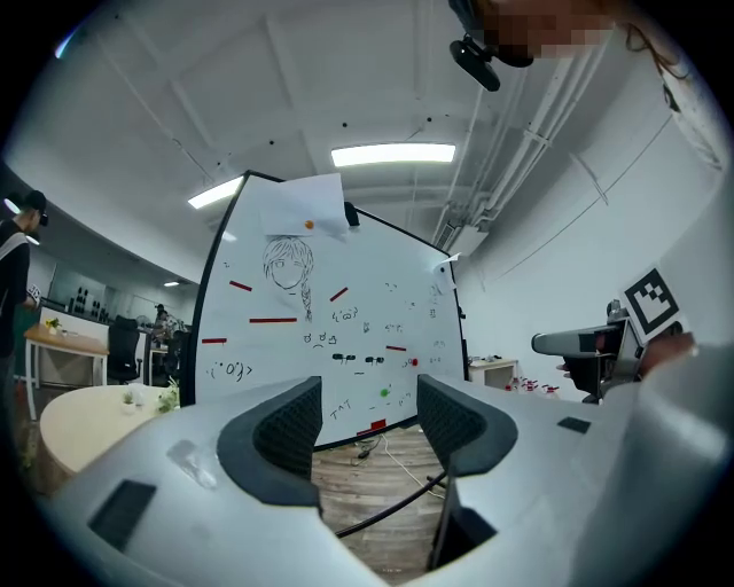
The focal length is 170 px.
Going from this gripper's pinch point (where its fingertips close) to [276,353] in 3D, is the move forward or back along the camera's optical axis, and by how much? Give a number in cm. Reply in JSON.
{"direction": "forward", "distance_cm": 30.8}

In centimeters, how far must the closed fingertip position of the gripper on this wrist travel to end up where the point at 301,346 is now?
41.6

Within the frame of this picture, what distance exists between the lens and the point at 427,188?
239.0 centimetres

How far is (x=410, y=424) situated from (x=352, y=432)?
26.7 centimetres

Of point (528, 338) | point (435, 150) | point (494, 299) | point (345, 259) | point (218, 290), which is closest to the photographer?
point (218, 290)

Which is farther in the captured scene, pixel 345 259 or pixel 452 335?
pixel 452 335

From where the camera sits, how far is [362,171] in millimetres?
2261

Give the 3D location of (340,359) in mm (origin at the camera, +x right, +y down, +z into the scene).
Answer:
(-93, 206, 515)

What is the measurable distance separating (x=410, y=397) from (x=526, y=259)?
112.59 inches

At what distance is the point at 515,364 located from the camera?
209.0 cm

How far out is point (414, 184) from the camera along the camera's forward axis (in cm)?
232.2

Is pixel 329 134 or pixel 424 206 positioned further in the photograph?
pixel 424 206

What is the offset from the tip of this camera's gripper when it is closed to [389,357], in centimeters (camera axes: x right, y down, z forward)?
(6.5, 18.6, 51.3)

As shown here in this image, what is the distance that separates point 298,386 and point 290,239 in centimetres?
54.5

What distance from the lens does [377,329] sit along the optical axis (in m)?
0.63

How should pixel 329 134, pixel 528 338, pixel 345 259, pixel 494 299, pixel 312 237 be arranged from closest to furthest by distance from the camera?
pixel 312 237
pixel 345 259
pixel 329 134
pixel 528 338
pixel 494 299

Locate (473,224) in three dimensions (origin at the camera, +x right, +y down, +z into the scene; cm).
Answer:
(169.7, -114.2, 249.7)

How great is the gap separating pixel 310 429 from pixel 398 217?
3394mm

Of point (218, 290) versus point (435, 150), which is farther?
point (435, 150)

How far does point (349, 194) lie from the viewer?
260.7 cm

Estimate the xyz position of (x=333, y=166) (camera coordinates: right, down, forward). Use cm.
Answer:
(-53.5, -185.1, 217.3)

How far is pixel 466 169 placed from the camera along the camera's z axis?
2.02 m

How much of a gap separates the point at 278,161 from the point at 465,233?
3189 millimetres

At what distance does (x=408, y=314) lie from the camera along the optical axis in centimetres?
73.8

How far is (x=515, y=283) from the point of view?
2.31m

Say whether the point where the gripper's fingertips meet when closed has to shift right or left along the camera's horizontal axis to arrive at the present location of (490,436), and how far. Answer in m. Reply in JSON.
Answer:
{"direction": "right", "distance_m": 0.029}

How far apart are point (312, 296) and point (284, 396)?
47.6 centimetres
